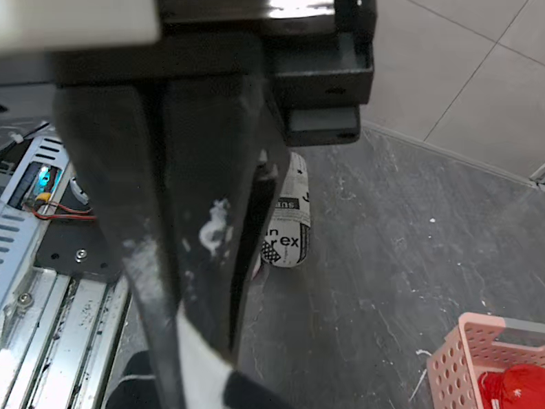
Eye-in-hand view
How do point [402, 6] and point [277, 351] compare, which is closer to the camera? point [277, 351]
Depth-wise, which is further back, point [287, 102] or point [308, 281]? point [308, 281]
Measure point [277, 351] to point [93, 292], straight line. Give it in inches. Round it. 7
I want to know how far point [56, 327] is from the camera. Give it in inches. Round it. 17
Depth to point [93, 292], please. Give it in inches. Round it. 18
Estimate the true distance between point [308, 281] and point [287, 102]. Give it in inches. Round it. 16
